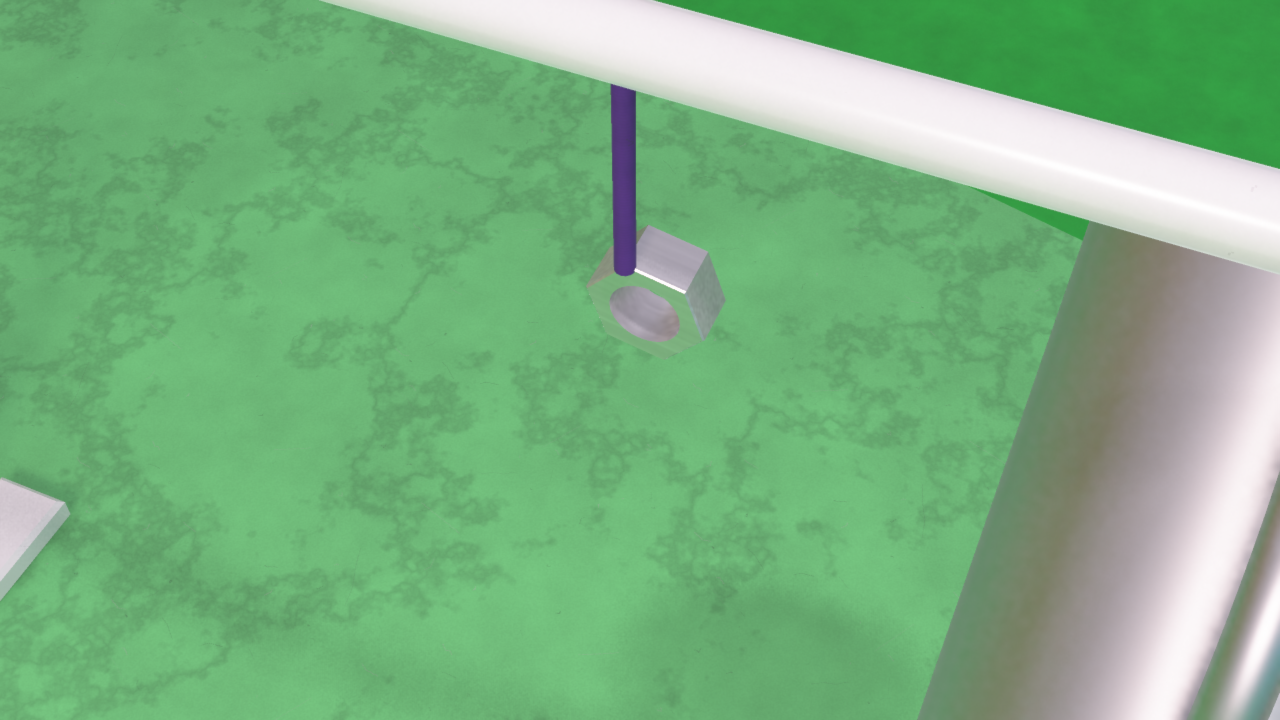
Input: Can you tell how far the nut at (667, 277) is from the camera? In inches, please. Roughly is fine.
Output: 11
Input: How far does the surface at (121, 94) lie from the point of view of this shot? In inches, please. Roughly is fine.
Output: 32
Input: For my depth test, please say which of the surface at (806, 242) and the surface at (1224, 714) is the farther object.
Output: surface at (806, 242)
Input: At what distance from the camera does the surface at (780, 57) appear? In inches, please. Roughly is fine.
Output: 9
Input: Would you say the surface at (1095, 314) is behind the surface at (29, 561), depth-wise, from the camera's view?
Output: No
